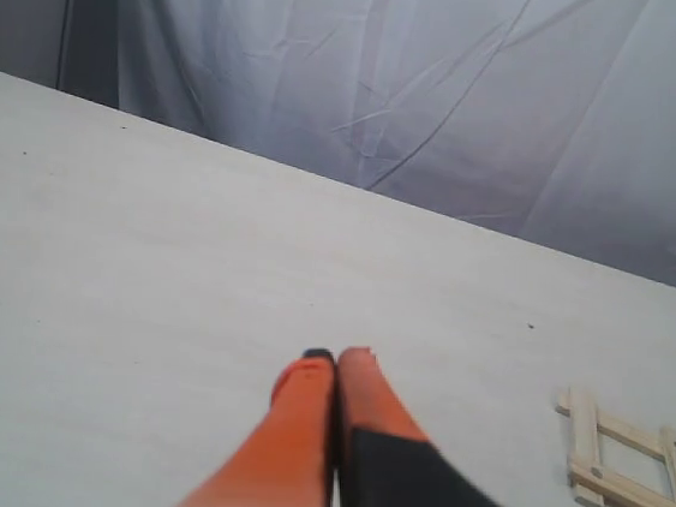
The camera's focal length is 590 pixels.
Query: How far into the scene is point 460,192, counting from the camera? Reply in plain English.
Result: 0.861 meters.
Query: From where this photo was taken, how far away is point 95,0? Reply in plain English.
Result: It's about 0.911 meters away.
Query: Distance between point 585,124 and point 95,0 please
Reply in plain English.
Result: About 0.751 meters apart.
Query: Does point 157,457 lie beyond 0.62 meters of the camera?
Result: No
